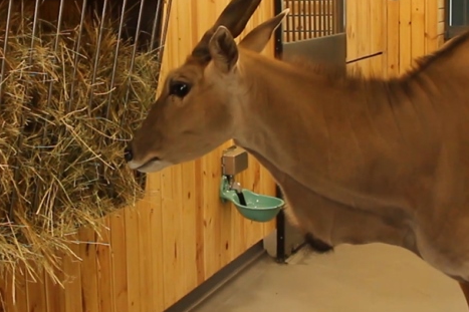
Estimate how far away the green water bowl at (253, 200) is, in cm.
356.1
